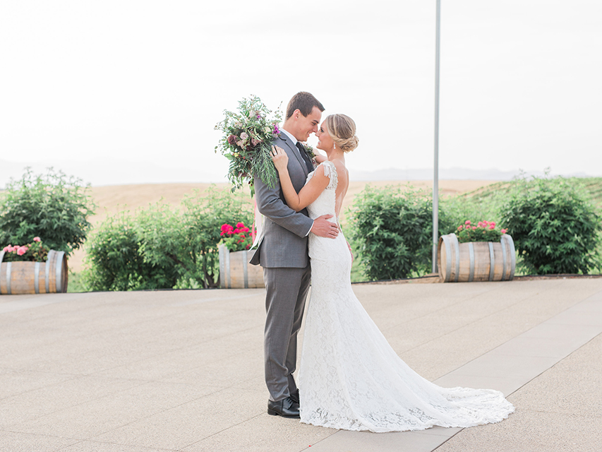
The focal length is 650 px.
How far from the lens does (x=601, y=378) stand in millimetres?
4455

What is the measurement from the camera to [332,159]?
3.86 meters

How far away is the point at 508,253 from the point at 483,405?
6493 mm

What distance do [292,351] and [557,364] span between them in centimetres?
219

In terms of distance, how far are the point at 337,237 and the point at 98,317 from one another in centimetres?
472

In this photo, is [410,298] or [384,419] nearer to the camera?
[384,419]

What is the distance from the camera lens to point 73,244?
10.9 metres

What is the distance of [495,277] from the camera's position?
9924 millimetres

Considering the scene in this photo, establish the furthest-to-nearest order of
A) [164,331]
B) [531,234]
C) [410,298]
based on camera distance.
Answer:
[531,234]
[410,298]
[164,331]

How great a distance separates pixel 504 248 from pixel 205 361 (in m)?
6.06

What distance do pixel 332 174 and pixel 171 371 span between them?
2.20 metres

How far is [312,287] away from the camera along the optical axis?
3.85 metres

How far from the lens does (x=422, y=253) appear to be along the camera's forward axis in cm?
1159

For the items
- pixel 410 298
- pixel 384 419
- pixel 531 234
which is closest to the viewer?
pixel 384 419

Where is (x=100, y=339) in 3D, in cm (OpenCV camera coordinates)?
(-197, 111, 640)

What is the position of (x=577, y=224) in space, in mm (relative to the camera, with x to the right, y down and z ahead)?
(4615, -30, 10771)

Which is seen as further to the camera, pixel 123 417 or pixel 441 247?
pixel 441 247

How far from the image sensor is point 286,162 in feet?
12.2

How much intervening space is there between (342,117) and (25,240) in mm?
8255

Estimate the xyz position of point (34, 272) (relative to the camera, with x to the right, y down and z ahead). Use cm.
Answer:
(-397, 69, 971)

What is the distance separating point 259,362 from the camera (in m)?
5.21

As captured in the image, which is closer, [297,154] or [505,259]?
[297,154]

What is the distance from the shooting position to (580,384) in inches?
169
